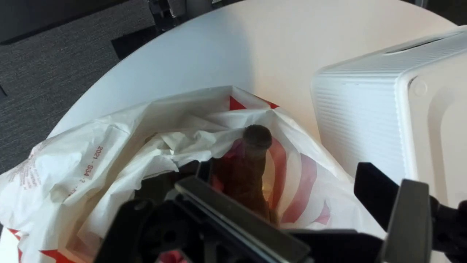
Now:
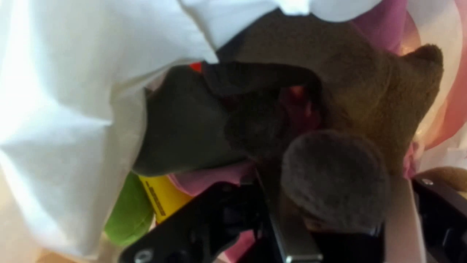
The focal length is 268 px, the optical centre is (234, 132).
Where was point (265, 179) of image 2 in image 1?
on the gripper
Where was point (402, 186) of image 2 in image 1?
on the gripper
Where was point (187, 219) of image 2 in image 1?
on the gripper
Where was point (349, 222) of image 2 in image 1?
on the gripper
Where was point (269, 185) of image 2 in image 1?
on the gripper
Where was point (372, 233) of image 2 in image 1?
on the gripper
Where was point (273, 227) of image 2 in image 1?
on the gripper
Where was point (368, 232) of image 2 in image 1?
on the gripper
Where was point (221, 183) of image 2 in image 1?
on the gripper
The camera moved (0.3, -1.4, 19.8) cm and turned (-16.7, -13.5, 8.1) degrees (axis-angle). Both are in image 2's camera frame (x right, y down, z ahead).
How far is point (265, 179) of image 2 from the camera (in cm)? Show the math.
Match in image 1: it moves with the camera, so can't triangulate
Estimated depth ≈ 11.6 cm
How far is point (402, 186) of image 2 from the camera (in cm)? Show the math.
Match in image 1: it moves with the camera, so can't triangulate
Estimated depth ≈ 10.3 cm
